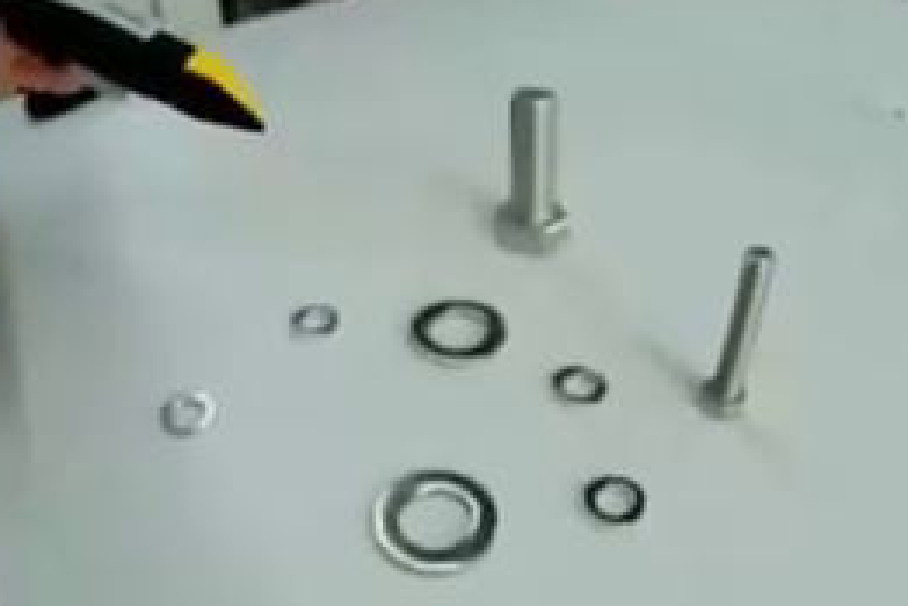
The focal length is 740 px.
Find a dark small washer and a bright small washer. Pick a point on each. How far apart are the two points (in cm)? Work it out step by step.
Dark small washer: pixel (433, 315), depth ≈ 27.8 cm
Bright small washer: pixel (433, 482), depth ≈ 21.7 cm
Offset in the image plane ≈ 5.2 cm
Depth offset = 27.8 - 21.7 = 6.1 cm
Total distance = sqrt(offset in the image plane^2 + depth offset^2) = sqrt(5.2^2 + 6.1^2) = 8.0 cm
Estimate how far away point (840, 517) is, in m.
0.186
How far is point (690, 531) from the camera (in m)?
0.193
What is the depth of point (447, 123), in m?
0.417
